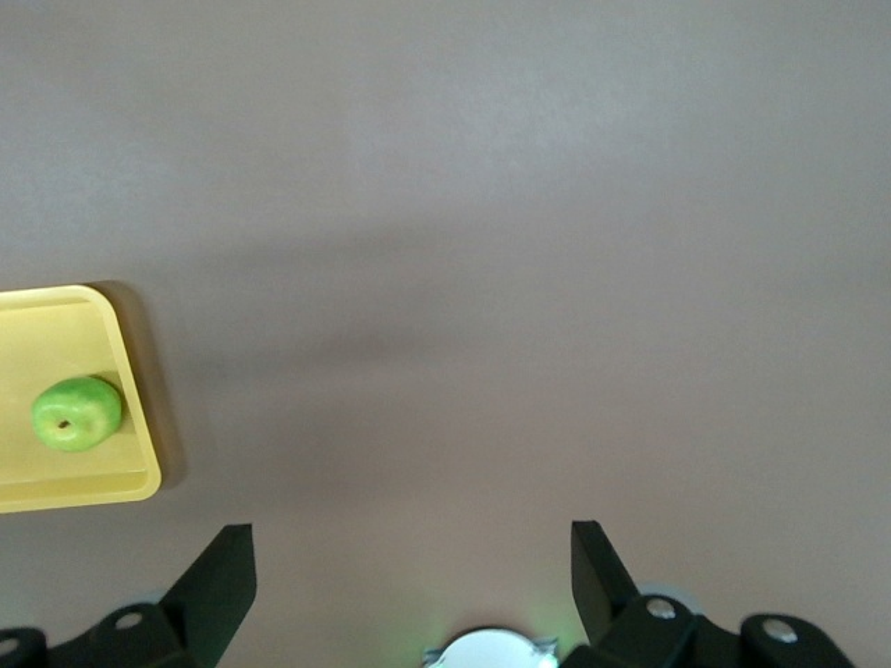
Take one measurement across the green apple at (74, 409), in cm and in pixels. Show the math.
True span ≈ 7.6 cm
Edge pixels: (61, 383), (93, 446)
Span in pixels = √((93 − 61)² + (446 − 383)²) = 71 px
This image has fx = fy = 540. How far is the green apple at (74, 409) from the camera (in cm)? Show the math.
Depth = focal length × true span ÷ span in pixels = 540 × 7.6 ÷ 71 = 57.8 cm
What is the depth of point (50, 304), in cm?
58.4
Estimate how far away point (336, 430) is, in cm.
64.2
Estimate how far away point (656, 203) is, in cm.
56.8
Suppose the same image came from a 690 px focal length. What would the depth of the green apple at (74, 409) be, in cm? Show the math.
Depth = focal length × true span ÷ span in pixels = 690 × 7.6 ÷ 71 = 73.9 cm
